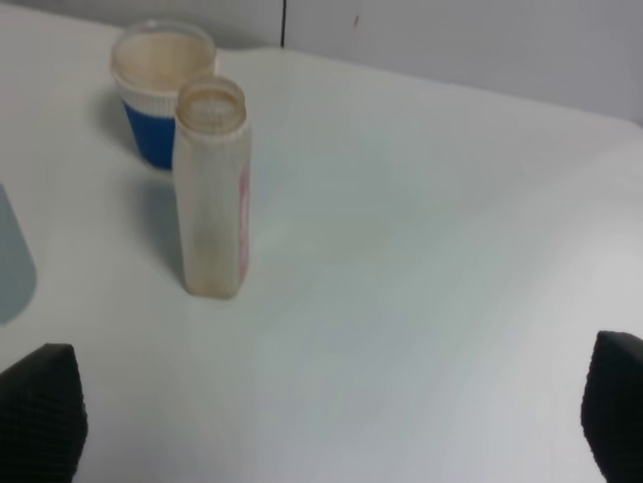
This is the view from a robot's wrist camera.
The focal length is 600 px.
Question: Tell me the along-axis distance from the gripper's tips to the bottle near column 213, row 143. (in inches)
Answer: Approximately 8.9 inches.

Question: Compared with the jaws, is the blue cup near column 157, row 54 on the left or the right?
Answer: left

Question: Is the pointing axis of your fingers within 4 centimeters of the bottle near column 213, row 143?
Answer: nope

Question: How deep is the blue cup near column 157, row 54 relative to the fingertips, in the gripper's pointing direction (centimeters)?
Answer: About 39.6 centimeters, forward only.

